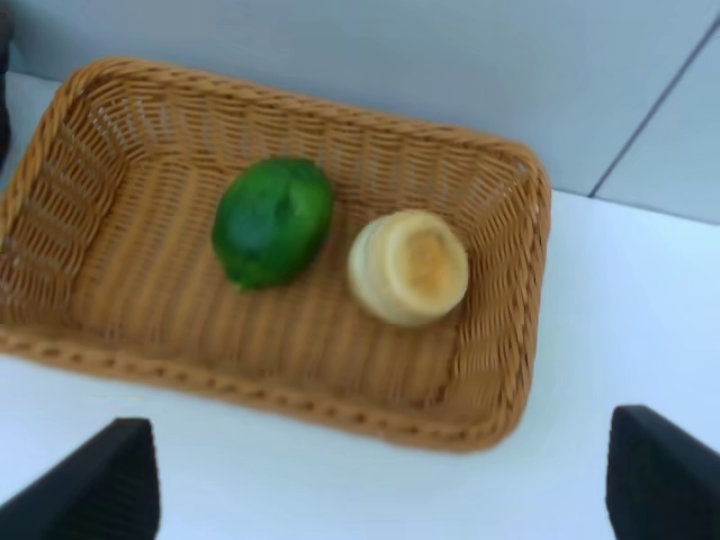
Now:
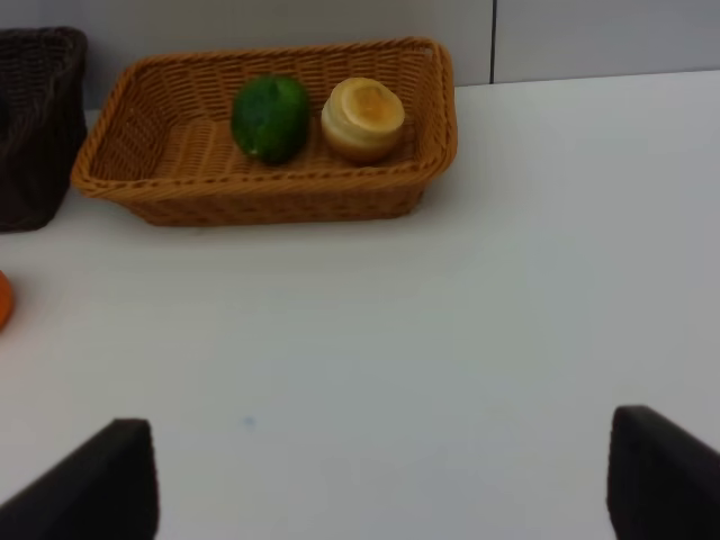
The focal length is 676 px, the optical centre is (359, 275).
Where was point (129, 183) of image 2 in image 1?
[39, 346]
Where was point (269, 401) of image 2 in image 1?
out of view
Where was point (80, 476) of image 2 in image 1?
on the gripper
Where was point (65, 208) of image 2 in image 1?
out of view
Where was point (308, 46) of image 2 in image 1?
[351, 113]
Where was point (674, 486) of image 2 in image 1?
on the gripper
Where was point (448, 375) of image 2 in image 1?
out of view
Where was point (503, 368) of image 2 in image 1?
out of view
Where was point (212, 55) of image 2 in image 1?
[206, 86]
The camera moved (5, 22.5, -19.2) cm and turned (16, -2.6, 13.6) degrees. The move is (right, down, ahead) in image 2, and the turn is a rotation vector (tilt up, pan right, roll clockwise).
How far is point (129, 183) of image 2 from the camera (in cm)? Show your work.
Match in image 1: (39, 346)
Lens distortion: small
Without the rotation = (39, 346) rotated by (-16, 2.6, -13.6) degrees = (100, 620)
Shift in y = 620 - 183 = 437 px
Pixels from centre = 620 - 275 = 345 px
Depth = (focal length * move down - pixels from centre * move ahead) / shift = (676 * 22.5 - 345 * (-19.2)) / 437 = (15210 - (-6624)) / 437 = 21834 / 437 = 50.0 cm
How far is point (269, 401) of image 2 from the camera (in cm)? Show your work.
Match in image 1: out of view, so can't triangulate
Depth by eye: about 44.0 cm
